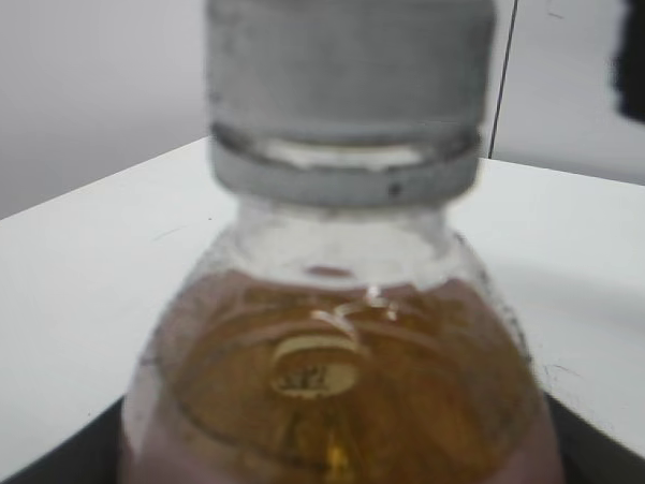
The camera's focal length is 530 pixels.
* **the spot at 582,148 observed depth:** 547 mm
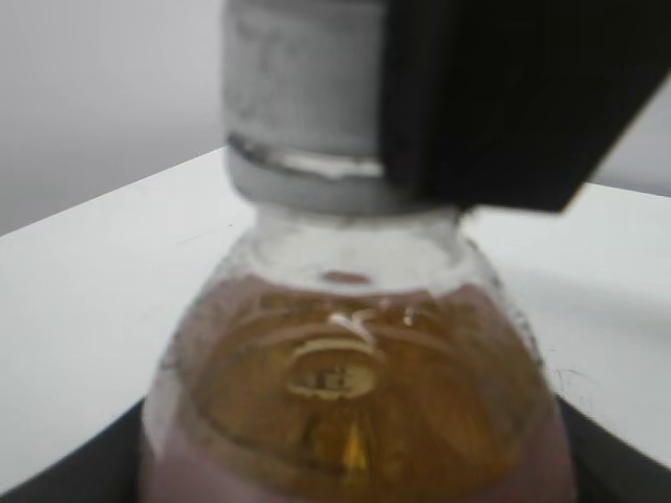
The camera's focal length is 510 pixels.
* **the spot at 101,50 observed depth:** 604 mm
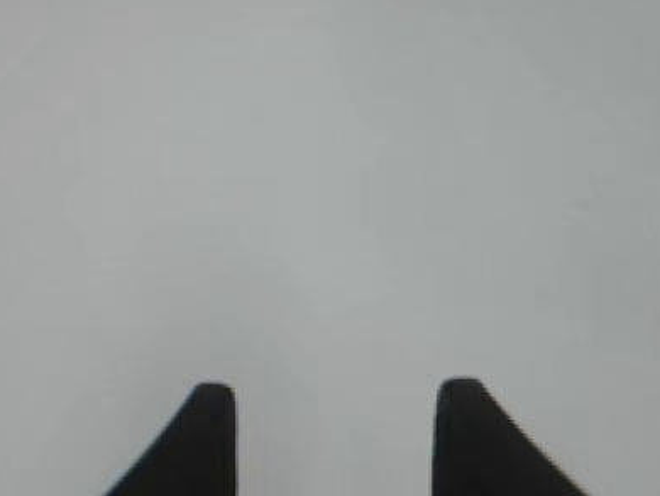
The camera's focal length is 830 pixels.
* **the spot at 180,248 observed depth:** 485 mm
